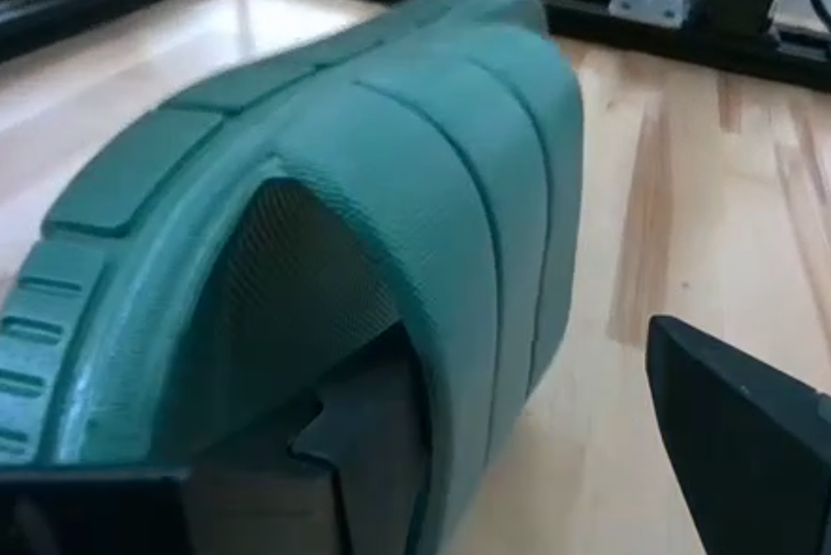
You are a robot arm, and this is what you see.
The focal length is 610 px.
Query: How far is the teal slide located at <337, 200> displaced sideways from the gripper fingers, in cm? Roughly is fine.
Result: left: 3
